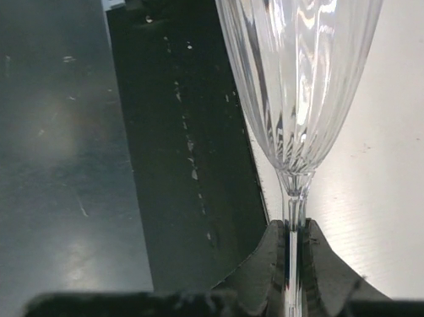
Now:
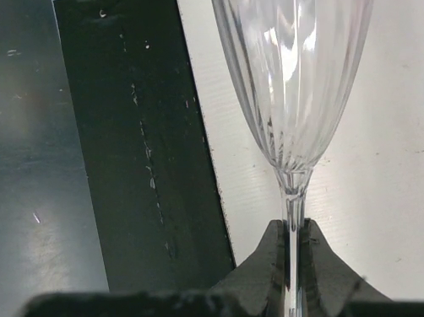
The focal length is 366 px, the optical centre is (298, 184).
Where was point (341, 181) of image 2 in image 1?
[382, 167]
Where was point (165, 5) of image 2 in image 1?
[206, 8]
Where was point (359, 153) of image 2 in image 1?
[399, 139]
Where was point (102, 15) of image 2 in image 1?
[149, 21]
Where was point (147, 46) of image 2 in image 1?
[189, 47]
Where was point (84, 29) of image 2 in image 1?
[132, 34]
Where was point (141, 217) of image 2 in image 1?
[184, 208]
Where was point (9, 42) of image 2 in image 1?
[66, 50]
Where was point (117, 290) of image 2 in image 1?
[160, 281]
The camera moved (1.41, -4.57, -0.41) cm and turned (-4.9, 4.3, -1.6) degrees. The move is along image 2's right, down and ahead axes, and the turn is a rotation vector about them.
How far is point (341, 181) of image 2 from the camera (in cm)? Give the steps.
Same point in image 1: (382, 167)
Lens distortion: small
Corrected for the turn = (382, 167) rotated by (4.9, -4.3, 1.6) degrees = (355, 138)
Disparity in y = 138 - 181 = -43 px
Pixels from centre = 138 - 184 = -46 px
Depth = (focal length * move down - pixels from centre * move ahead) / disparity = (366 * (-4.57) - (-46) * (-0.41)) / (-43) = (-1672.62 - 18.86) / (-43) = -1691.48 / (-43) = 39.3 cm
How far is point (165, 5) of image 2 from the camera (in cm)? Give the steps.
Same point in image 1: (206, 8)
Lens distortion: small
Corrected for the turn = (206, 8) rotated by (4.9, -4.3, 1.6) degrees = (177, -40)
Disparity in y = -40 - 5 = -45 px
Pixels from centre = -40 - 184 = -224 px
Depth = (focal length * move down - pixels from centre * move ahead) / disparity = (366 * (-4.57) - (-224) * (-0.41)) / (-45) = (-1672.62 - 91.84) / (-45) = -1764.46 / (-45) = 39.2 cm
